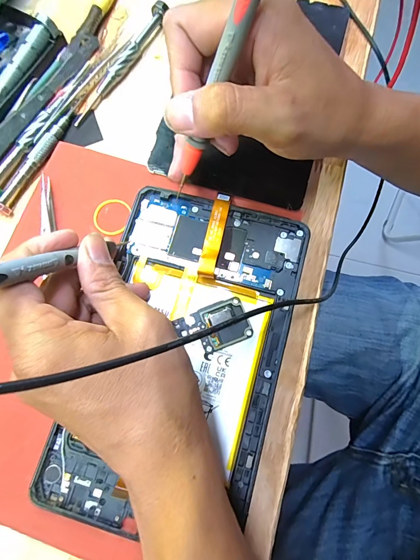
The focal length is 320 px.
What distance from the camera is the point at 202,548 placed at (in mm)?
129

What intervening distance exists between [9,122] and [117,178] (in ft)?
0.320

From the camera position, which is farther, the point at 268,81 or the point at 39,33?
the point at 39,33

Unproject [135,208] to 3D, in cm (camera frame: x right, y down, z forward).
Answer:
(-5.3, -5.1, 22.6)

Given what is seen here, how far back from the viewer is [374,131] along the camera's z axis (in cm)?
18.3

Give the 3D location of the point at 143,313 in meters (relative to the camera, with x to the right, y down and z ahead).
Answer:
(-0.032, 0.016, 0.150)

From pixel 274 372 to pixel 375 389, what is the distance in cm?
21.2

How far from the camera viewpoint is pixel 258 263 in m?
0.215

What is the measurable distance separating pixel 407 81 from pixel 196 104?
1.611 meters

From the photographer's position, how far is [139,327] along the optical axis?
0.146m

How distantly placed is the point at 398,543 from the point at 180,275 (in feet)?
1.188

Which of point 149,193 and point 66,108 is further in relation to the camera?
point 66,108

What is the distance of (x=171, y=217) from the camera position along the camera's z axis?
0.736ft

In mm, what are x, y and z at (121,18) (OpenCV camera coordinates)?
(-79, -235, 285)

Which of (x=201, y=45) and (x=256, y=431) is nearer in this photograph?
(x=201, y=45)

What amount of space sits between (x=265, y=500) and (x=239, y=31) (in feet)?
0.808

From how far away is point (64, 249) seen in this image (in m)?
0.164

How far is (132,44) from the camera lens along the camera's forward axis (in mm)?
264

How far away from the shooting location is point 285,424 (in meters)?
0.201

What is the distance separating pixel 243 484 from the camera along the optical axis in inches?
7.31

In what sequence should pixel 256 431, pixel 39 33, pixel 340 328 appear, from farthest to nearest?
pixel 340 328, pixel 39 33, pixel 256 431

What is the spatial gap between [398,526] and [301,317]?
11.22 inches

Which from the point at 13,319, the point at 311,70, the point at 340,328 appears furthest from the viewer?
the point at 340,328
